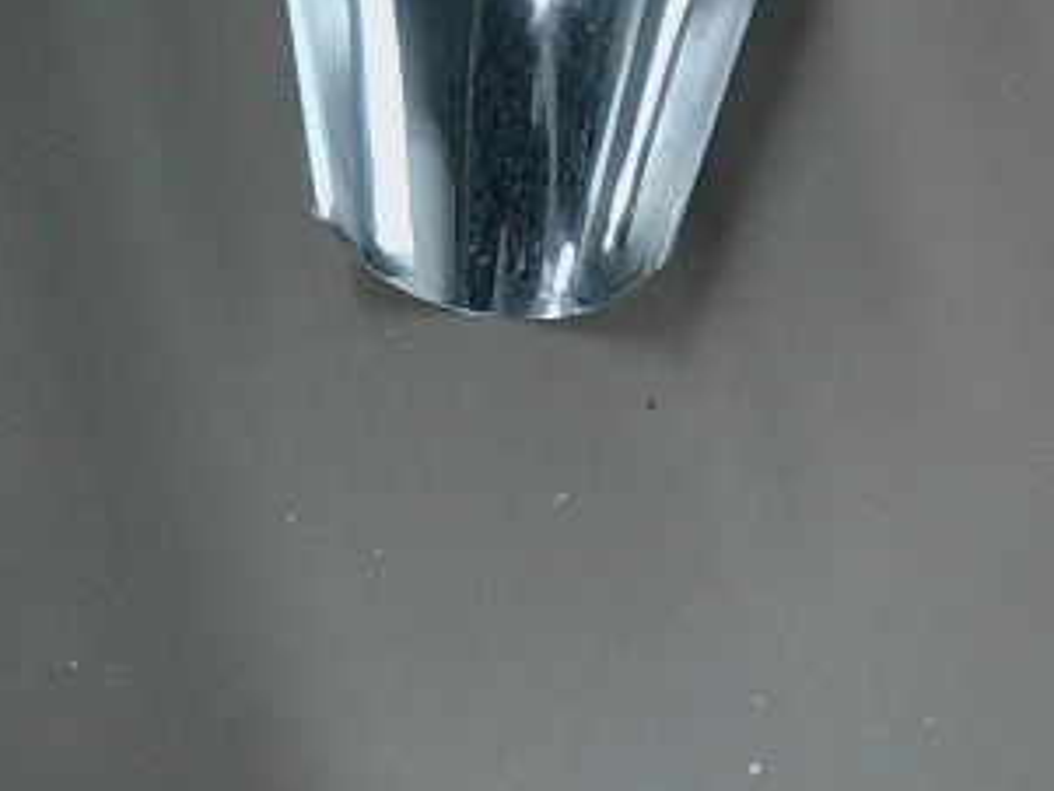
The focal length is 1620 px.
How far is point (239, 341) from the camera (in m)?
0.331
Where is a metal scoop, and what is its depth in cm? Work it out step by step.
Pixel: (534, 36)
Opposite edges: (292, 57), (740, 57)
Span in pixels = 740 − 292 = 448 px
Physical span ≈ 8.4 cm
Distance from the camera = focal length × physical span ÷ span in pixels = 1620 × 8.4 ÷ 448 = 30.4 cm
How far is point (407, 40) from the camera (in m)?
0.303
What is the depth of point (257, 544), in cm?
33.6
